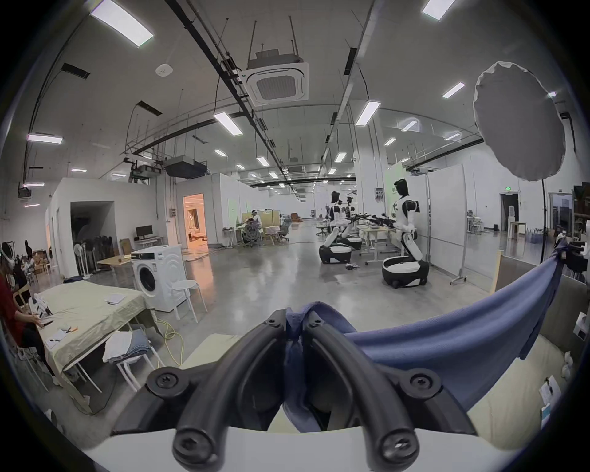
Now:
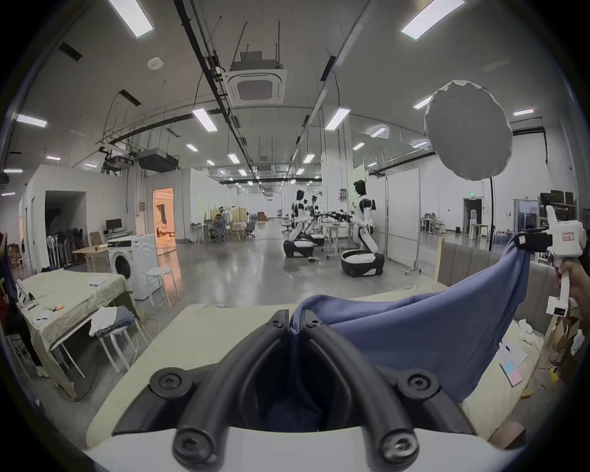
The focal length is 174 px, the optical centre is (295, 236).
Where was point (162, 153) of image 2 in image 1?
[188, 160]
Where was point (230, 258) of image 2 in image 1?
[263, 265]
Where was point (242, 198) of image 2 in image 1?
[275, 200]
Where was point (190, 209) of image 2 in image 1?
[222, 214]
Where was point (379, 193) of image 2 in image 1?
[420, 192]
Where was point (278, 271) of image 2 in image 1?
[314, 280]
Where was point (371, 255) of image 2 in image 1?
[416, 264]
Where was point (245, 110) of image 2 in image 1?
[270, 111]
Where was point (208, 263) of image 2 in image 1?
[241, 270]
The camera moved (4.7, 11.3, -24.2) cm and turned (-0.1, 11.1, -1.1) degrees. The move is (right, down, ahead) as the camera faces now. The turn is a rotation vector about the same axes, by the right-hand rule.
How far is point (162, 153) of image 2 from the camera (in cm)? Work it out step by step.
Same point in image 1: (188, 160)
Lens distortion: too large to triangulate
Estimated depth ~ 463.3 cm
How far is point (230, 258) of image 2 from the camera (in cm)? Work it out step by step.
Same point in image 1: (263, 265)
Lens distortion: small
With the camera's turn undone = (263, 265) rotated by (0.1, -11.1, 1.1) degrees = (226, 265)
Parallax in y = 265 - 258 = 7 px, too small to triangulate
Estimated depth ~ 414.6 cm
